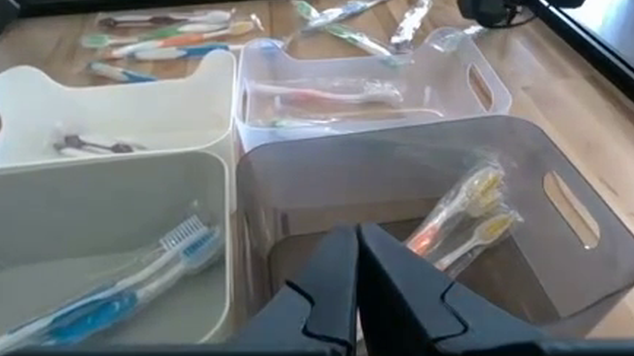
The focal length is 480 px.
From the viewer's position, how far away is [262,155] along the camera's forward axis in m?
0.303

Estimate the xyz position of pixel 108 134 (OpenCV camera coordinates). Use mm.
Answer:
(-187, -39, 428)

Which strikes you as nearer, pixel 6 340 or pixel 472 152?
pixel 6 340

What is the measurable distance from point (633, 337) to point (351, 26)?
45.4cm

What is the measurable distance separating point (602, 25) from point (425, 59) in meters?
2.461

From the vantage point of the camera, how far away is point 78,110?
1.364 feet

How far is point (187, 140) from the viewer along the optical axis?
0.432 m

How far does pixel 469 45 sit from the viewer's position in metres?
0.402

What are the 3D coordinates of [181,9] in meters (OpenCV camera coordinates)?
(-0.193, -0.241, 0.675)

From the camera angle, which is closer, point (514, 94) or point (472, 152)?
point (472, 152)

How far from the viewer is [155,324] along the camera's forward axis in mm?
290

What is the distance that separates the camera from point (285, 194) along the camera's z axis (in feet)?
1.072

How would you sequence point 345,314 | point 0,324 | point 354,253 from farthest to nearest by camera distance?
point 0,324
point 354,253
point 345,314

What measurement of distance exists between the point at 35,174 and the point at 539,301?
32.5cm

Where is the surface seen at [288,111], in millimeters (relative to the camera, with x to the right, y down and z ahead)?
(-27, -63, 455)

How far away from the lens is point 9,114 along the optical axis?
0.385 m

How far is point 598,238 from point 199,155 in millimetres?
242

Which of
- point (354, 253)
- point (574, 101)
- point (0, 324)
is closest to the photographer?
point (354, 253)

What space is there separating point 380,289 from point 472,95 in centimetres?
35.0

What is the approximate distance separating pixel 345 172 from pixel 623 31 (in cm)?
260.4

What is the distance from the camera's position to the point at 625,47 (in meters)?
2.213

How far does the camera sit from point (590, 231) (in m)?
0.279

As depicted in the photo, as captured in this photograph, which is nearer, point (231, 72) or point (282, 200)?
point (282, 200)
